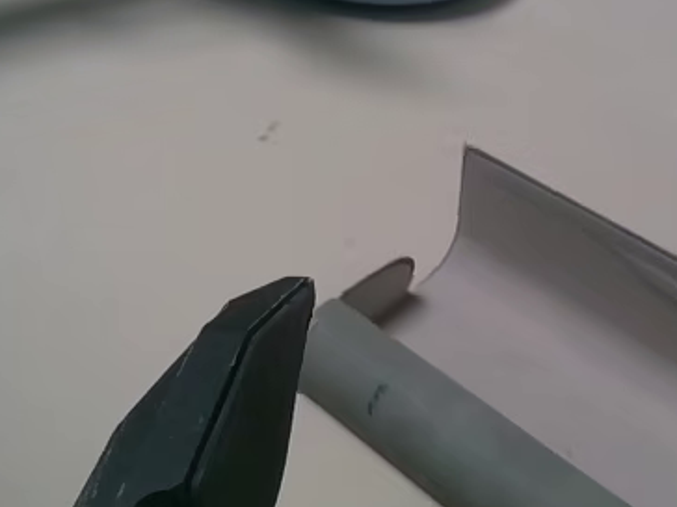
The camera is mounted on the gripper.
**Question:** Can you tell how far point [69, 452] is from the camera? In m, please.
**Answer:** Its depth is about 0.216 m.

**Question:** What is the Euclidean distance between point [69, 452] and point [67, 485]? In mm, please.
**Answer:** The distance is about 11 mm.

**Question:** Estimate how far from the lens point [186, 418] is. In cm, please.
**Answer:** Roughly 8.7 cm.

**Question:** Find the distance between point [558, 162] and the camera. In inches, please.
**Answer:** It's roughly 12.8 in from the lens.

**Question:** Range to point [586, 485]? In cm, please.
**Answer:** The camera is 17.9 cm from point [586, 485].

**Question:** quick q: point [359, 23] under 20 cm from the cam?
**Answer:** no

